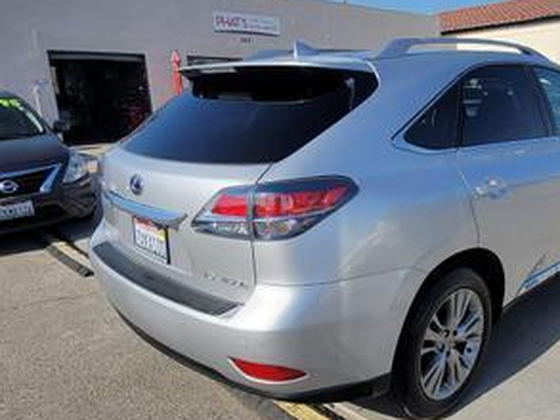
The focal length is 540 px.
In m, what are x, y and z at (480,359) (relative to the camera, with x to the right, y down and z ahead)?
(1.00, 0.75, 2.54)

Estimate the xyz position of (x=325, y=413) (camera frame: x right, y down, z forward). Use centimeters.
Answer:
(23, 98, 255)

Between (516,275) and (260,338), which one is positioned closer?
(260,338)

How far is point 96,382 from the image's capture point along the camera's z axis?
302 centimetres

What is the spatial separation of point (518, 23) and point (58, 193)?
2441 cm

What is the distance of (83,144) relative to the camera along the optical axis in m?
16.4

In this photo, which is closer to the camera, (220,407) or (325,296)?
(325,296)

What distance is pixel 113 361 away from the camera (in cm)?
323

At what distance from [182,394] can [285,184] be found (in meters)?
1.49

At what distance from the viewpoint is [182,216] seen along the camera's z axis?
215cm

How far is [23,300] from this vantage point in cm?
429

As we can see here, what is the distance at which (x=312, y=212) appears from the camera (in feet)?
6.13

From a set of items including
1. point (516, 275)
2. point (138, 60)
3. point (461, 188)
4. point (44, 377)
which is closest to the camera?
point (461, 188)

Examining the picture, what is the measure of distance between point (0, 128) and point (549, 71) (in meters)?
5.51

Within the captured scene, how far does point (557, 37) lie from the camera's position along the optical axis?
22.7 metres

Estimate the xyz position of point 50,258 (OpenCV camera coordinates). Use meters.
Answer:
(-2.02, 0.45, 5.26)

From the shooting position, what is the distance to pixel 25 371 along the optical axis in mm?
3222

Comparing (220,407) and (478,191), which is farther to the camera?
(220,407)

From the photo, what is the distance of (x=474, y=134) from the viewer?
243 centimetres

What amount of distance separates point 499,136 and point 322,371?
58.1 inches

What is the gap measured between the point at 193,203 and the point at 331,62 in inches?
32.9

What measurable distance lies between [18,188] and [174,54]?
12348mm

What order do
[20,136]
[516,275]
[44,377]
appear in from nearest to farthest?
[516,275] → [44,377] → [20,136]
